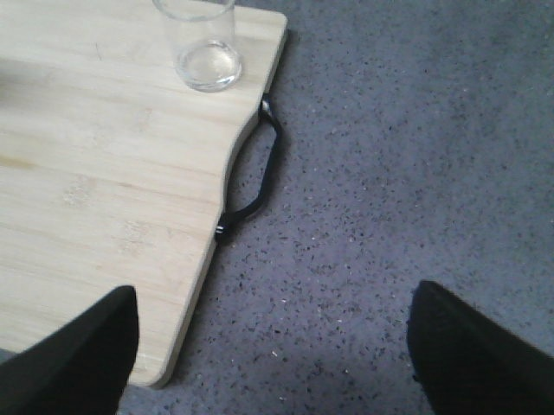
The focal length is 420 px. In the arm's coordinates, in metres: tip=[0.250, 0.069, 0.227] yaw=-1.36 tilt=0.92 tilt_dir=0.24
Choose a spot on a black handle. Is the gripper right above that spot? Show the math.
Black handle: pixel (229, 220)
Spot straight below the gripper: (292, 382)
Error right in the picture: about -0.031 m
Error up in the picture: about 0.083 m
Picture right, in the arm's axes = (cos(yaw), sin(yaw)) = (cos(-1.36), sin(-1.36)) = (0.209, -0.978)
Picture up, in the arm's axes = (-sin(yaw), cos(yaw)) = (0.978, 0.209)
Move = error right * picture right + error up * picture up = -0.031 * (0.209, -0.978) + 0.083 * (0.978, 0.209) = (0.075, 0.048) m
Target = tip + move = (0.250, 0.069) + (0.075, 0.048) = (0.325, 0.117) m
Distance to move = sqrt(0.075^2 + 0.048^2) = 0.089 m
Lined up (within 0.02 m)? 0.089 >= 0.02, so no
